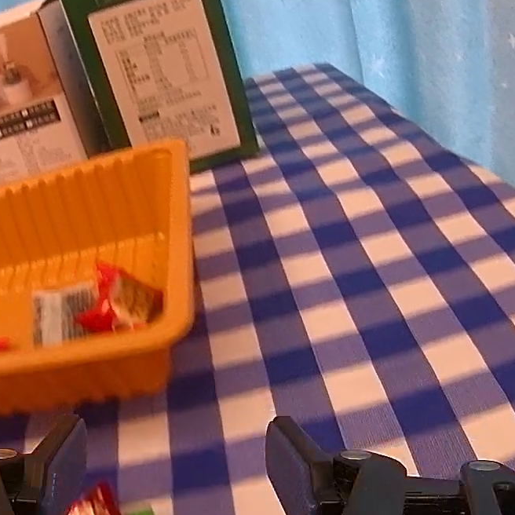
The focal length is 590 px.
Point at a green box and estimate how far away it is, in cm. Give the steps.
Location: (148, 26)
Opposite edges: (90, 84), (232, 44)
Apparent size = √((232 - 90)² + (84 - 44)²) = 148 px
Actual size ≈ 12.5 cm
Depth = focal length × actual size / apparent size = 590 × 12.5 / 148 = 49.8 cm
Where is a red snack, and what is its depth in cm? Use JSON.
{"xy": [127, 302], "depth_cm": 35.0}
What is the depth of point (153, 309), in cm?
36.8
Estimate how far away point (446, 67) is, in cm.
72.6
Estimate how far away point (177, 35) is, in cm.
46.2
